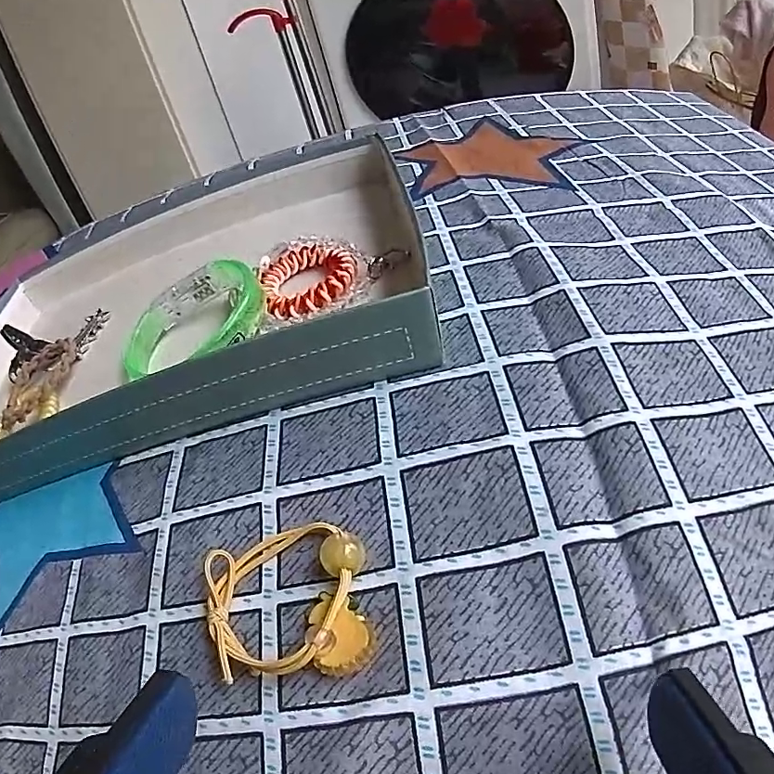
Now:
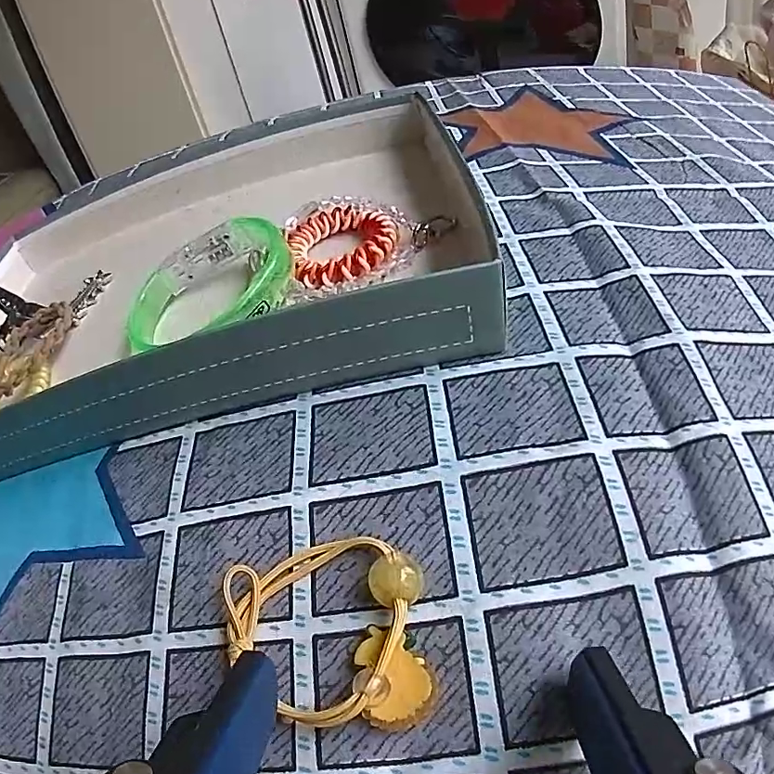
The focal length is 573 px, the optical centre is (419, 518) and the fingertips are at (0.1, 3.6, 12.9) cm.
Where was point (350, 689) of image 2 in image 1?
[304, 642]
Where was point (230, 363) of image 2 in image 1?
[211, 386]
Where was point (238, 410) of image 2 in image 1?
[220, 427]
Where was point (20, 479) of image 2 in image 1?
[34, 493]
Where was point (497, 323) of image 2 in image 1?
[433, 341]
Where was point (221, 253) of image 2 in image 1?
[204, 292]
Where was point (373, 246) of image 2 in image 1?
[333, 280]
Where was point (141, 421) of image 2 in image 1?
[138, 439]
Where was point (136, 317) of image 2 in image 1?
[132, 350]
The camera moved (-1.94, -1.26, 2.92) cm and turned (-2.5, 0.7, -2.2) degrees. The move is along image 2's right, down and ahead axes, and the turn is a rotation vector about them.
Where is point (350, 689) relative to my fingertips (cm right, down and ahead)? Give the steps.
Match in image 1: (304, 642)
Lens distortion: small
Corrected for the turn = (304, 642) rotated by (2.5, -0.7, 2.2) degrees = (294, 612)
Shift in y = 612 − 689 = -77 px
Pixels from centre = 612 − 518 = 94 px
Depth = (focal length × move down − pixels from centre × move ahead) / shift = (573 × (-1.26) − 94 × 2.92) / (-77) = (-721.98 − 274.48) / (-77) = -996.46 / (-77) = 12.9 cm
Right of the camera ≈ -1.6 cm
Down from the camera ≈ 4.0 cm
Offset = (right, down, depth) − fingertips = (-1.6, 4.0, 12.9) − (0.1, 3.6, 12.9) = (-1.7, 0.4, 0.0) cm
Between the fingers? yes
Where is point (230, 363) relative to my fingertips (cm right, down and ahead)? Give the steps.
Match in image 1: (211, 386)
Lens distortion: too large to triangulate
Depth by eye ≈ 17.1 cm
Right of the camera ≈ -6.0 cm
Down from the camera ≈ -4.9 cm
Offset = (right, down, depth) − fingertips = (-6.0, -4.9, 17.1) − (0.1, 3.6, 12.9) = (-6.1, -8.5, 4.2) cm
Between the fingers? no
